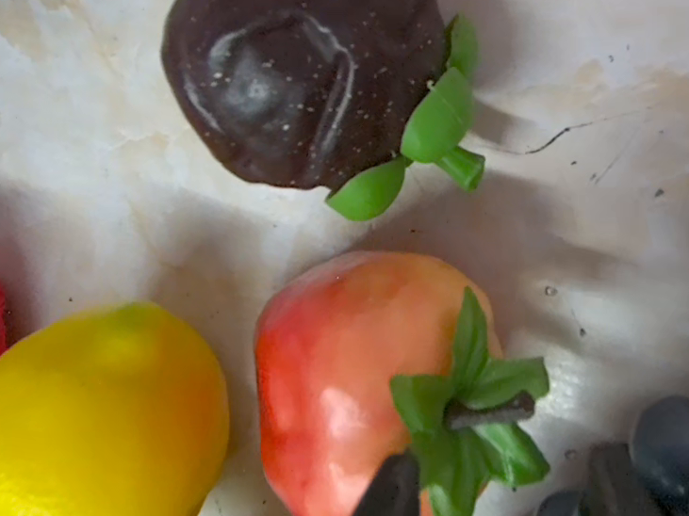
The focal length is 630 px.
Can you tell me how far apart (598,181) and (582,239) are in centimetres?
1.5

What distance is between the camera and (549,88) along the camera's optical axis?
149 mm

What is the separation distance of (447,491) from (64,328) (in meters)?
0.105

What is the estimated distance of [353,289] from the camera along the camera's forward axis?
0.143 meters

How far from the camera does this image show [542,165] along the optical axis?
0.506ft

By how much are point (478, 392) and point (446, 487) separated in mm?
18

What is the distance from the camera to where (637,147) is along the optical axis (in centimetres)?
14.1

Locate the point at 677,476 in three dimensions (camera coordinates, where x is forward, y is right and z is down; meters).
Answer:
(0.113, 0.060, 0.037)

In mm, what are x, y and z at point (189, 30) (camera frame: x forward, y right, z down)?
(128, -29, -41)

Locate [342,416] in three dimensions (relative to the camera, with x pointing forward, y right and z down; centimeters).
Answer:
(13.7, 0.1, 2.8)

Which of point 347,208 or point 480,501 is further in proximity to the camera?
point 480,501

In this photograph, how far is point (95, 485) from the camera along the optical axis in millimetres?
172

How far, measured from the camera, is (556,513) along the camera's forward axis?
0.137 m

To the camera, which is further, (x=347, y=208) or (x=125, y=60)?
(x=125, y=60)

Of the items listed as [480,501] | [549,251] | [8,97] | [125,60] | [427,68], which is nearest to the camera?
[427,68]

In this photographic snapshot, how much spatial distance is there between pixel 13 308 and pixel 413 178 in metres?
0.156

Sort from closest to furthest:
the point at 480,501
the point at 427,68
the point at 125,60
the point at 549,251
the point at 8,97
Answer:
1. the point at 427,68
2. the point at 549,251
3. the point at 480,501
4. the point at 125,60
5. the point at 8,97

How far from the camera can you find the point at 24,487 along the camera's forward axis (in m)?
0.172

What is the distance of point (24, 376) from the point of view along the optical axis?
0.585 feet

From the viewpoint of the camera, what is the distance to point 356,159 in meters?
0.135

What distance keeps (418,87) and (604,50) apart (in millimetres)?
50

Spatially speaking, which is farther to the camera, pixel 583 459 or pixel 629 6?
pixel 583 459

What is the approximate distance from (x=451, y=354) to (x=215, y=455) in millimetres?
85
